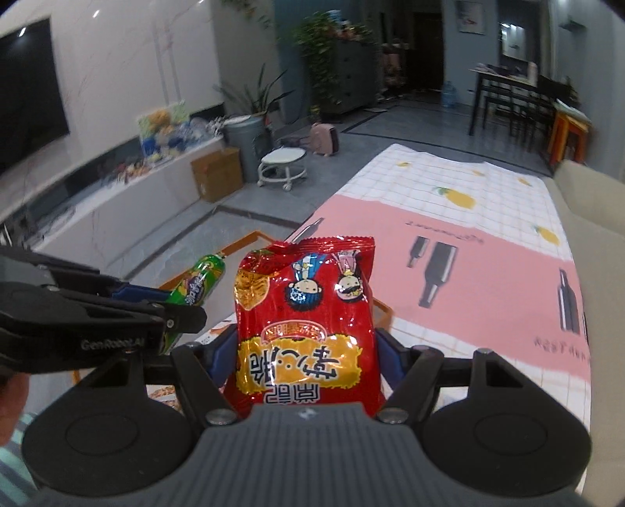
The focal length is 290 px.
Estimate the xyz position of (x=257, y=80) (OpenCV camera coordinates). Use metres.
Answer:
(-0.394, -1.433, 1.940)

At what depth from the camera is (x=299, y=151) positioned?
1.59 meters

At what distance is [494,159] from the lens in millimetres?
1974

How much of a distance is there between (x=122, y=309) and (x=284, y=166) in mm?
1523

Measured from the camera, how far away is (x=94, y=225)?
1.10 m

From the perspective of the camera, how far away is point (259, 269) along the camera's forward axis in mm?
143

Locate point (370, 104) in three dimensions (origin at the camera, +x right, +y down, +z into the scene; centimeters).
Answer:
(84.0, -213.0, 345.0)

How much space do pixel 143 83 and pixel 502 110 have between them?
14.281 feet

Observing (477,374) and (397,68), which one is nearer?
(477,374)

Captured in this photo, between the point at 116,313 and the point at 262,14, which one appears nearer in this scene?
the point at 116,313

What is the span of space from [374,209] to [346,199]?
0.248ft

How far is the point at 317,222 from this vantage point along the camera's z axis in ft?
1.94

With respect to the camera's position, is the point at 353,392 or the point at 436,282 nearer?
the point at 353,392

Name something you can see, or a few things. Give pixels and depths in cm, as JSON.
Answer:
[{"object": "red noodle snack packet", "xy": [307, 312], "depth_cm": 12.8}, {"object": "green sausage", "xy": [197, 283], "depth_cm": 19.3}]

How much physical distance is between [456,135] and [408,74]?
2.85m

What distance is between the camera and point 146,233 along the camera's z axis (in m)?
1.39

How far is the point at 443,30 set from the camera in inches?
118.49

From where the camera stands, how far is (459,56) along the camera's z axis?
3.12 m
